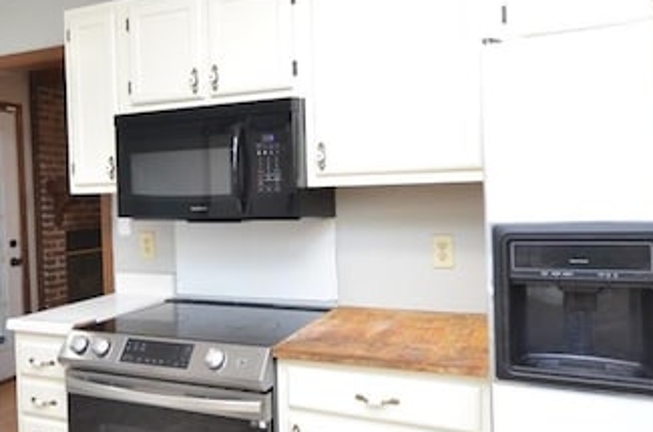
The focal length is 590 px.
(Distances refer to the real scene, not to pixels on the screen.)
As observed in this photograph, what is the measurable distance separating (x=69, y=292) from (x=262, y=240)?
3160mm

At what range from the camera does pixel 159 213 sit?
7.33 ft

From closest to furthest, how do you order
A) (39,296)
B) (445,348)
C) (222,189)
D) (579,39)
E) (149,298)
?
1. (579,39)
2. (445,348)
3. (222,189)
4. (149,298)
5. (39,296)

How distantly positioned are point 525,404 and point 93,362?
1.38 meters

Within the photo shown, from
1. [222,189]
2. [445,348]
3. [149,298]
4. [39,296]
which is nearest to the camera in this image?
[445,348]

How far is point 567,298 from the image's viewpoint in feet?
4.97

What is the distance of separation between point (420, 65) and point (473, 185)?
520mm

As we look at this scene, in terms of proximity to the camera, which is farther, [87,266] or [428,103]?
[87,266]

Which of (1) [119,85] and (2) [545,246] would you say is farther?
(1) [119,85]

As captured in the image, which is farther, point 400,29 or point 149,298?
point 149,298

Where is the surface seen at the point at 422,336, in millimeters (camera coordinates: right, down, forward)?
(305, 387, 1946)

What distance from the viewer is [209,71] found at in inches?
87.0

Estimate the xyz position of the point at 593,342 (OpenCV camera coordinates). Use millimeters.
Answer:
(643, 306, 1494)

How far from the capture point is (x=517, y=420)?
1.52m

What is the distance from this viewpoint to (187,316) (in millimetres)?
2305

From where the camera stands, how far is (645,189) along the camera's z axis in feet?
4.59

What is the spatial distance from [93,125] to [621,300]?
205cm

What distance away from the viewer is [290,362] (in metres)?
1.82

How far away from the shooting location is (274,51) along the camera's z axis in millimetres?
2113

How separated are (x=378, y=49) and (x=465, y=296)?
0.95 metres

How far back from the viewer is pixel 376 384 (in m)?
1.73

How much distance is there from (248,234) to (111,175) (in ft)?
2.06

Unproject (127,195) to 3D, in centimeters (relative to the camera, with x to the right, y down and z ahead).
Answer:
(-79, -8, 231)
